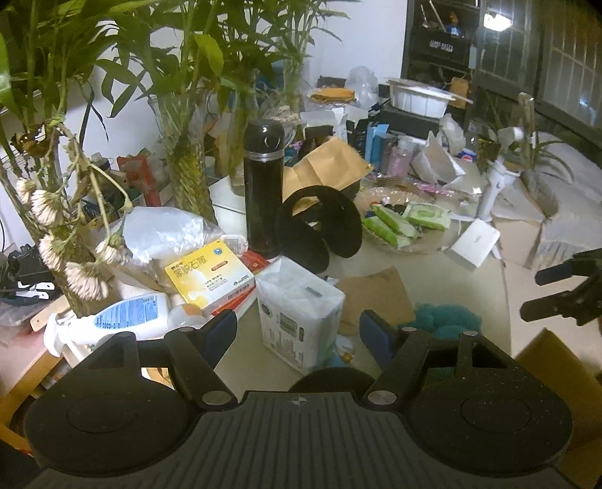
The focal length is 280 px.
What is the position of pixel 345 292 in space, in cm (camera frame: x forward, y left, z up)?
(35.1, -6.1, -5.4)

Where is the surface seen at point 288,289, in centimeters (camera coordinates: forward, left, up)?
(26.8, 0.9, -3.8)

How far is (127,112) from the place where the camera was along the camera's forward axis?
27.39 inches

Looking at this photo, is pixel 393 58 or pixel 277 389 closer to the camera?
pixel 277 389

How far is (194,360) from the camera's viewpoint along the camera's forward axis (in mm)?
74

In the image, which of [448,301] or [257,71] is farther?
[257,71]

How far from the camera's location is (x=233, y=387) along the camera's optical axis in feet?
0.989

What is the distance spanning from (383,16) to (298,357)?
1.430m

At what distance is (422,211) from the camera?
0.574 metres

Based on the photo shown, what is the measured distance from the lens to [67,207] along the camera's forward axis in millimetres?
127

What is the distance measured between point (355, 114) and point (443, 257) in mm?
458

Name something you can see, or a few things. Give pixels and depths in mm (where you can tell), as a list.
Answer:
- pouf (444, 319): 291 mm
- cardboard box (557, 361)
- white tissue pack (301, 316): 251 mm
- yellow medicine box (210, 274): 393 mm
- earmuffs (320, 225)
- lotion bottle (128, 316): 316 mm

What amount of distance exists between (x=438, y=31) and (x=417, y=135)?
0.704 meters

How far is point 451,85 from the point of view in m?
1.023

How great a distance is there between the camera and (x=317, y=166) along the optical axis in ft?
1.732

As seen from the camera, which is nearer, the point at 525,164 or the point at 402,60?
the point at 402,60

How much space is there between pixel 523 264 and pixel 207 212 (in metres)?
1.475

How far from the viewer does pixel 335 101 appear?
2.696ft
